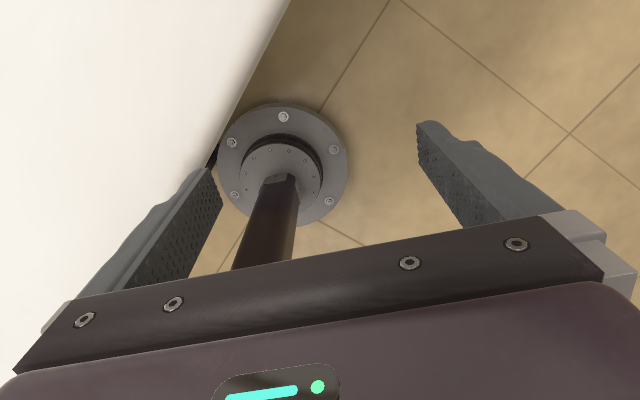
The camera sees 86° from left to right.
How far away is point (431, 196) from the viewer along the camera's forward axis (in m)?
1.014

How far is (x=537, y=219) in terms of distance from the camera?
2.82 inches

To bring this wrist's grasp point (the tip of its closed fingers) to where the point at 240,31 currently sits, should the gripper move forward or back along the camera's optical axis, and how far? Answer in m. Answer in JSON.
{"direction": "back", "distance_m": 0.019}

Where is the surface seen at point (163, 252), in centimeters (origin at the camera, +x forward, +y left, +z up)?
(12.7, 5.8, -1.9)

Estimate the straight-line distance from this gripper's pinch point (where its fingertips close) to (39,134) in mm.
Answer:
156

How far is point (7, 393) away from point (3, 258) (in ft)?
0.776

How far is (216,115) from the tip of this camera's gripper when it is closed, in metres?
0.061

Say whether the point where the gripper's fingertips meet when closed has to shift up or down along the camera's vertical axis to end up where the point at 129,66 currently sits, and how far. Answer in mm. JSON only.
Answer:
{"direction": "up", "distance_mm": 50}

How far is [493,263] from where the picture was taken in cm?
6.3

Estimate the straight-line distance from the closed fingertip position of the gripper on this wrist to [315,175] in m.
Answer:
0.684

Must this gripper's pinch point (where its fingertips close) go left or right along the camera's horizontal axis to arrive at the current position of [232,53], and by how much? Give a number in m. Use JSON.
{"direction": "left", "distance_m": 0.041}

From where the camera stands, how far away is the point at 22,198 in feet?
0.692

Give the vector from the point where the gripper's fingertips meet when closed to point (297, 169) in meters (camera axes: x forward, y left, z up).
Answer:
(0.675, 0.054, 0.059)

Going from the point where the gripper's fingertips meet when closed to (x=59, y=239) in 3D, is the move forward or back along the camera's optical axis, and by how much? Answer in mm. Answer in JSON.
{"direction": "forward", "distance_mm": 40}

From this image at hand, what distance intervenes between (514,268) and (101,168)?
21.7 cm

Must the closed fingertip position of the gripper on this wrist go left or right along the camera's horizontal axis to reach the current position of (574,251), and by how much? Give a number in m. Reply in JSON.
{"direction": "right", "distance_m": 0.049}

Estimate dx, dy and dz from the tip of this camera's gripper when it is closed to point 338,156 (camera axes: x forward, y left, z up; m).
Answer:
(0.725, -0.052, 0.098)

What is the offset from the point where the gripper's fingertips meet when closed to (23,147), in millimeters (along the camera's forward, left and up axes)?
(11, 167, 12)

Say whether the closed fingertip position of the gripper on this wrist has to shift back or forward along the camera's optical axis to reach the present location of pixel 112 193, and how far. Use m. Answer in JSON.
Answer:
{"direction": "forward", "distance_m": 0.024}

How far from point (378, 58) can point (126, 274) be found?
84.4 cm
